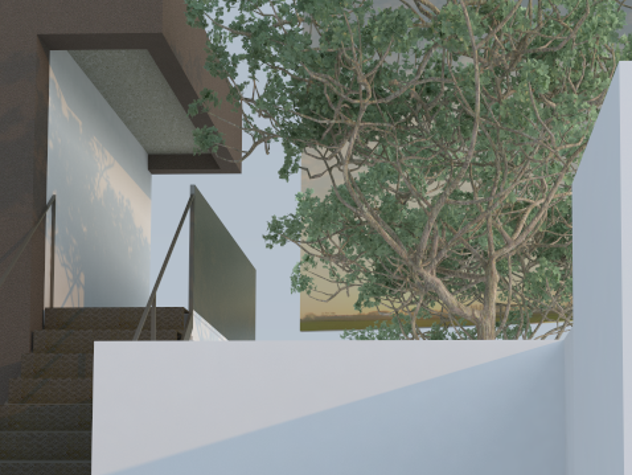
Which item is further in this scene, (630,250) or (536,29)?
(536,29)

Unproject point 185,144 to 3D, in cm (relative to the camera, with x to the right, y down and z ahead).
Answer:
(-136, -94, 1280)

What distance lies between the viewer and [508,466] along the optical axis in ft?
21.2

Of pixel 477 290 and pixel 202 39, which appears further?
pixel 477 290

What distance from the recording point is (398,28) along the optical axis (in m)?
8.20

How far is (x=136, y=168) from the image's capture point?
12.6m

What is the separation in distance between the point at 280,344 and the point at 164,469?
38.5 inches

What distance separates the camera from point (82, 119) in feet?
35.5

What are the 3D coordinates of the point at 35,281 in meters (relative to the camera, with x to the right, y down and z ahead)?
(-2.18, 0.35, 9.37)

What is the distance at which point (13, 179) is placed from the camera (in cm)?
948

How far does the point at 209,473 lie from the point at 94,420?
74 cm

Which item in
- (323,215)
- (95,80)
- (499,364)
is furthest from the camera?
(95,80)

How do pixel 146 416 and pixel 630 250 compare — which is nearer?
pixel 630 250

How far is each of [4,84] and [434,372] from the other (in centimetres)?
473

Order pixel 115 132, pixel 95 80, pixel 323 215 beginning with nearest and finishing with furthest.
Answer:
pixel 323 215 < pixel 95 80 < pixel 115 132

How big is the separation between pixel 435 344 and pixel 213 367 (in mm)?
1289

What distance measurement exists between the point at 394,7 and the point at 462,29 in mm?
14957

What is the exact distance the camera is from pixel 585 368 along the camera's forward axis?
3269 mm

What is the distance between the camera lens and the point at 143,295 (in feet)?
41.6

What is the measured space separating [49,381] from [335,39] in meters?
3.16

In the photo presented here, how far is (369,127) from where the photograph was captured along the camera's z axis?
881cm

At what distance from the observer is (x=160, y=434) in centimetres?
672

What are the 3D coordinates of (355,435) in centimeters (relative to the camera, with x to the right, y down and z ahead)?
(22, 112, 660)
